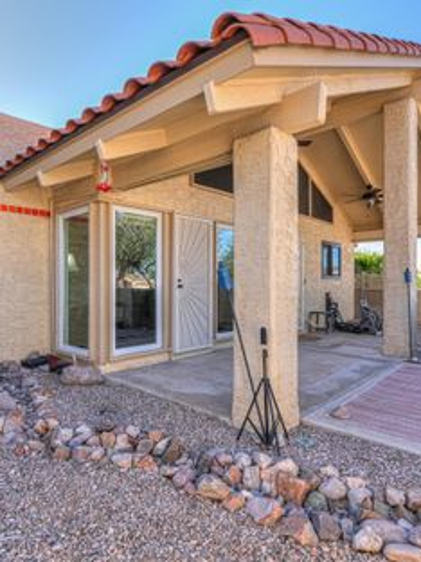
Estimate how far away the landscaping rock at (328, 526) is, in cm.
204.6
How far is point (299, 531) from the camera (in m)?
2.037
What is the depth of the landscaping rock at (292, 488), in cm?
237.8
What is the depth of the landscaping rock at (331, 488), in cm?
236.9
